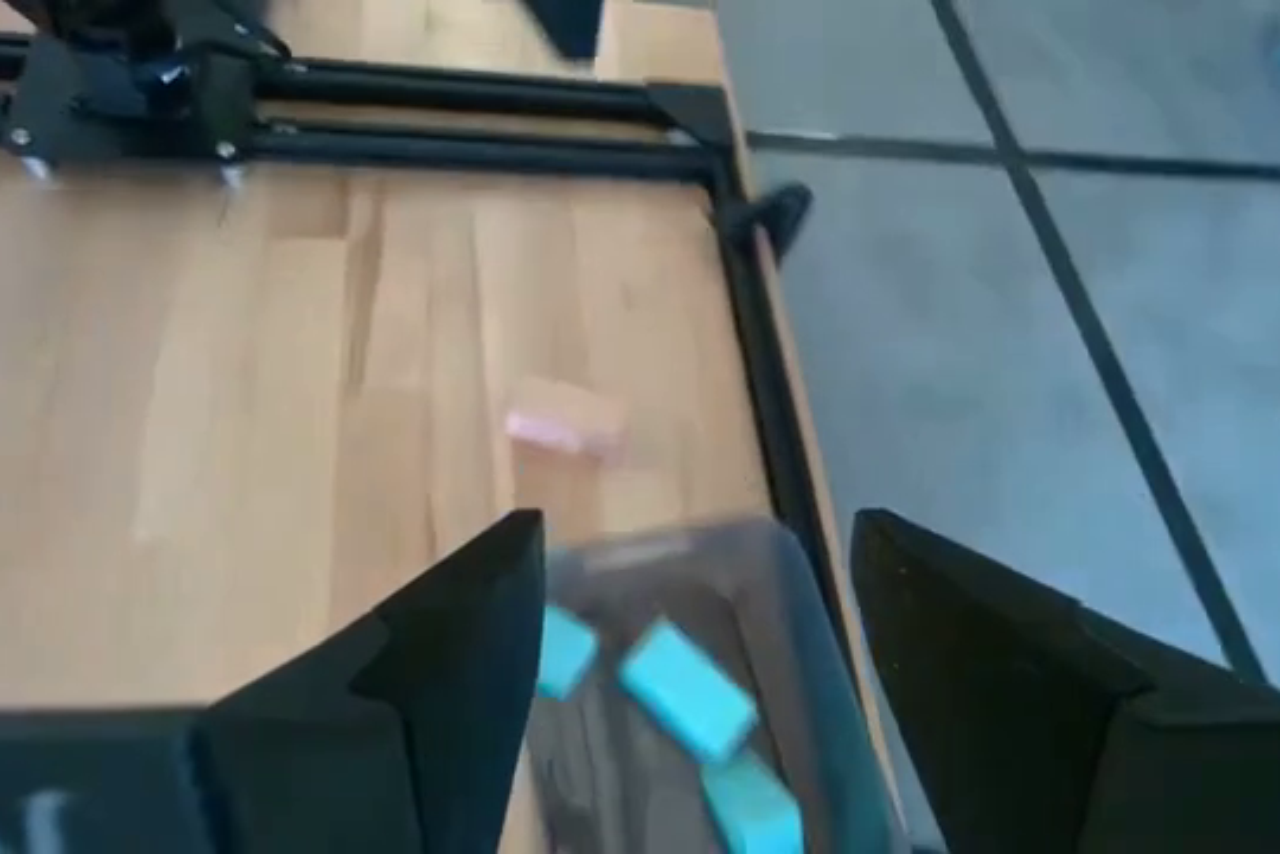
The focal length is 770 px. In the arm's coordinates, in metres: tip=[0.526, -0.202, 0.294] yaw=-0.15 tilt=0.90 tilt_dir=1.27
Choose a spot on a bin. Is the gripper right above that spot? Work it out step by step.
Bin: at (615, 776)
Going straight down, the gripper lands at: (532, 780)
Gap right in the picture ≈ 0.040 m
Gap up in the picture ≈ 0.002 m
Picture right, in the arm's axes = (cos(yaw), sin(yaw)) = (cos(-0.15), sin(-0.15)) = (0.989, -0.149)
Picture up, in the arm's axes = (-sin(yaw), cos(yaw)) = (0.149, 0.989)
Move = gap right * picture right + gap up * picture up = 0.040 * (0.989, -0.149) + 0.002 * (0.149, 0.989) = (0.040, -0.004) m
Goal = tip + move = (0.526, -0.202) + (0.040, -0.004) = (0.566, -0.206) m
Length of the move = sqrt(0.040^2 + (-0.004)^2) = 0.040 m
Lined up (within 0.02 m)? 0.040 >= 0.02, so no
